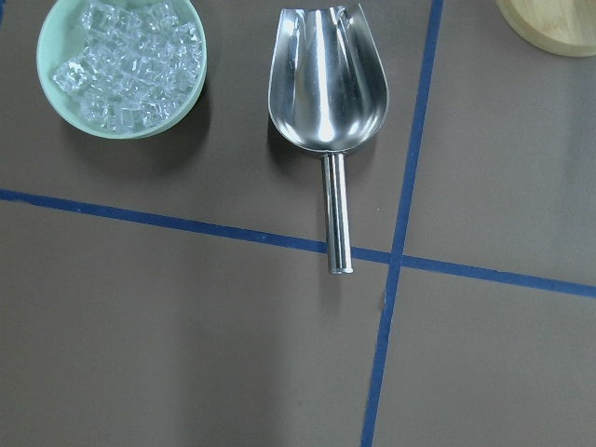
Report the depth value at the surface at [96, 138]. Tell me briefly. 39.2 cm from the camera.
Next, the distance between the surface at [190, 291] and the surface at [186, 72]. Tell me briefly. Approximately 18.7 cm.
What's the range from the camera to the surface at [512, 129]? Tell me briefly. Approximately 38.1 cm.
depth of the surface at [541, 389]
Tell me briefly. About 37.0 cm.
The surface at [190, 291] — depth? Answer in a sentence. It's 38.3 cm away.
What's the camera's distance to the surface at [186, 72]? Tell me briefly. Around 35.4 cm.
Calculate the distance from the surface at [541, 389] to the surface at [368, 104]. Answer in a sentence. It comes to 28.6 cm.
How far away does the surface at [171, 116] sit from the point where this was shot? Tell me briefly. 33.2 cm.
